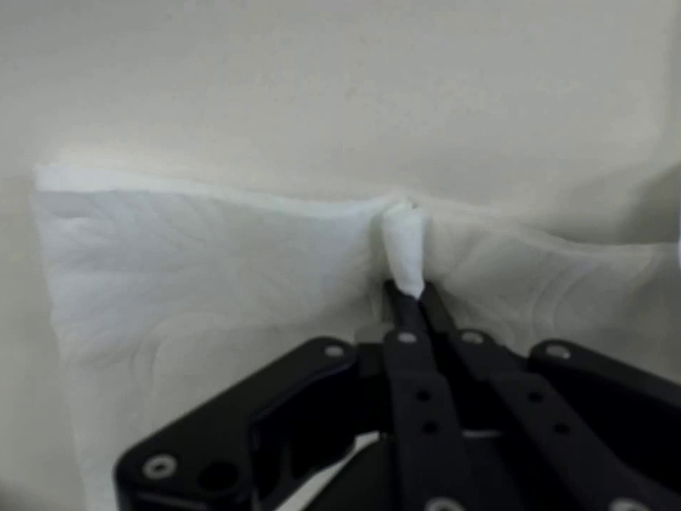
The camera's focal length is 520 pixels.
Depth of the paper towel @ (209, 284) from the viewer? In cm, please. 16.4cm
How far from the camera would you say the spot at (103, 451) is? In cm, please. 19.8cm
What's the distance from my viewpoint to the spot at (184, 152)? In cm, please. 14.8cm
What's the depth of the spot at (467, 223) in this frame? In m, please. 0.157m
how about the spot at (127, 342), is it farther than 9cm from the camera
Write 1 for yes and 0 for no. 1
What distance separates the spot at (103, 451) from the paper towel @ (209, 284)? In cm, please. 9.1cm
